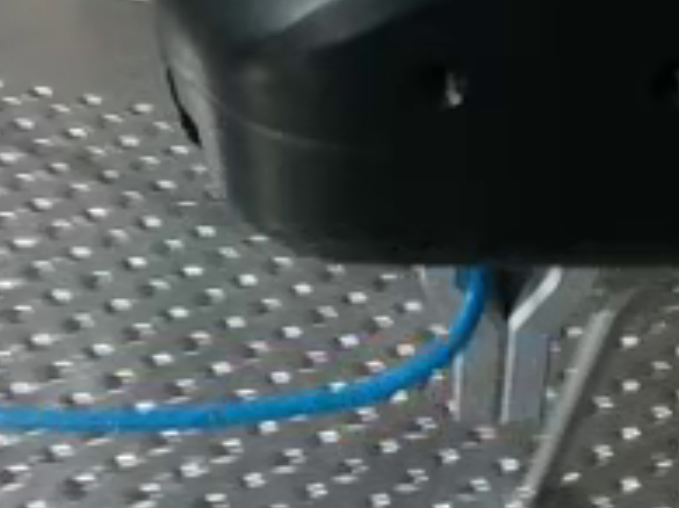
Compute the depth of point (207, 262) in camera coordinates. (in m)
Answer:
approx. 0.390 meters
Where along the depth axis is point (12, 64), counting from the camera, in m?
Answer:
approx. 0.455 meters
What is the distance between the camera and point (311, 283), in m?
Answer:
approx. 0.386 meters
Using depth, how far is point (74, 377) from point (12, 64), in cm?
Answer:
approx. 16.3 centimeters
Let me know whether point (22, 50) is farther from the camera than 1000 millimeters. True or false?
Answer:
false
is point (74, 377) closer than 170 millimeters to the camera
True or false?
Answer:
false
